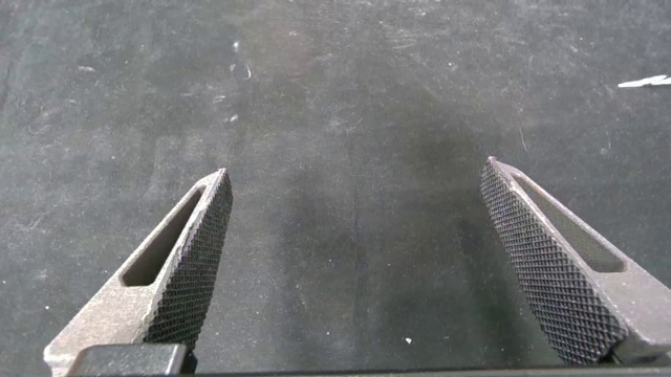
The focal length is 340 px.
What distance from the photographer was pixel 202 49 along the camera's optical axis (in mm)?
252

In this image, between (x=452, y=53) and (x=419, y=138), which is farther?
(x=452, y=53)

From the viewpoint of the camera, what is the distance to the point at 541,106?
8.80 inches

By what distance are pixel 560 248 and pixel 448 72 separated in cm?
18.5

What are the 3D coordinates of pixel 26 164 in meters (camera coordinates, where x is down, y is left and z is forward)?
(-0.015, 0.201, 0.223)

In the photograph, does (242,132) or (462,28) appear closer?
(242,132)

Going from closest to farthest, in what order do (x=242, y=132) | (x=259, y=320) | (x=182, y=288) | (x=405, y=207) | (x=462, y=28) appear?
(x=182, y=288), (x=259, y=320), (x=405, y=207), (x=242, y=132), (x=462, y=28)

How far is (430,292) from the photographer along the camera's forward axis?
18.3 centimetres

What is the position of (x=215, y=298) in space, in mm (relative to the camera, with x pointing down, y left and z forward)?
(62, 63, 186)

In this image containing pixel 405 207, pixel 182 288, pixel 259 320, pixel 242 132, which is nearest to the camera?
pixel 182 288

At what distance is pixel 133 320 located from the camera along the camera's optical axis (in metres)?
0.067

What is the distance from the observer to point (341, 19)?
0.259m

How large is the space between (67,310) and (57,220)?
5.7 centimetres

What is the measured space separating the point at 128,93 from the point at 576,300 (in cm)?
27.4

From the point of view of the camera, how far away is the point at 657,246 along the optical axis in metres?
0.187

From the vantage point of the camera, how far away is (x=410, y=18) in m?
0.257

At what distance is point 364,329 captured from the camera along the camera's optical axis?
0.177 m

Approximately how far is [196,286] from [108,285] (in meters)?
0.021

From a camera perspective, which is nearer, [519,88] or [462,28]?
[519,88]

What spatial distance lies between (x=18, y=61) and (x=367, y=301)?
31.1 cm

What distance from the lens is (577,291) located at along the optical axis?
7.5cm

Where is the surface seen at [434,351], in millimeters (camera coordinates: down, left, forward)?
(84, -54, 172)

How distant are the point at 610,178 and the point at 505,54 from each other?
0.107m
